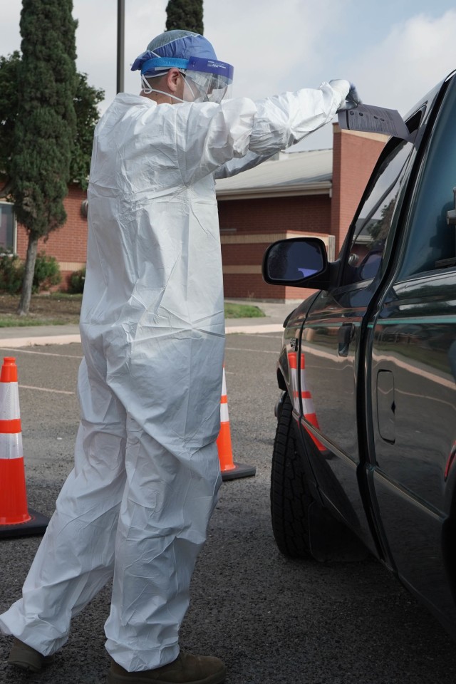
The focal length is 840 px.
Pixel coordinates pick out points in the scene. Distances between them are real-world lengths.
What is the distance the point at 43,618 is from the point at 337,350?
128 centimetres

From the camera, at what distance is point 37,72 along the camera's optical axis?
17.0 m

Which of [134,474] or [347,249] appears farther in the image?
[347,249]

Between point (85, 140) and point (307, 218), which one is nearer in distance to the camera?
point (85, 140)

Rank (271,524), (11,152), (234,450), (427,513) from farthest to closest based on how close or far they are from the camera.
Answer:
1. (11,152)
2. (234,450)
3. (271,524)
4. (427,513)

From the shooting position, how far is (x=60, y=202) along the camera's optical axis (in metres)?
17.6

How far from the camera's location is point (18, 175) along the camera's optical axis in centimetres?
1723

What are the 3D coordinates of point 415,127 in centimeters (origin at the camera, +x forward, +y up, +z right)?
(266, 68, 60)

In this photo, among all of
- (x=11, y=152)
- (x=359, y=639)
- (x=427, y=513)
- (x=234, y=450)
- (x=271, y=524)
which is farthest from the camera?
(x=11, y=152)

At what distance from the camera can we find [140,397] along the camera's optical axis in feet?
8.28

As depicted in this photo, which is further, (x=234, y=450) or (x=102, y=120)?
(x=234, y=450)

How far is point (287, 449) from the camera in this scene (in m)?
3.77

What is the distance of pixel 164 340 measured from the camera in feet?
8.29

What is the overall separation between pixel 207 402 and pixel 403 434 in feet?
2.39

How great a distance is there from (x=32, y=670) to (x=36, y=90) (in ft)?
52.3

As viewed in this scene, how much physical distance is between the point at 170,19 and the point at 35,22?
502 centimetres

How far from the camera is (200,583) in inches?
142

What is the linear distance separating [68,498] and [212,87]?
1.43 meters

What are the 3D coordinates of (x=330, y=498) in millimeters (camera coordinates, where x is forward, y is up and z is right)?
(3033, -567, 373)

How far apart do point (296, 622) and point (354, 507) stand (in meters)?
0.76

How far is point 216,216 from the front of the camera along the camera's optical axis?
2703 mm

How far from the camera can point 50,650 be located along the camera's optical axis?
8.87ft

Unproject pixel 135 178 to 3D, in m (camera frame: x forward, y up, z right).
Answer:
(2.55, 0.50, -0.28)
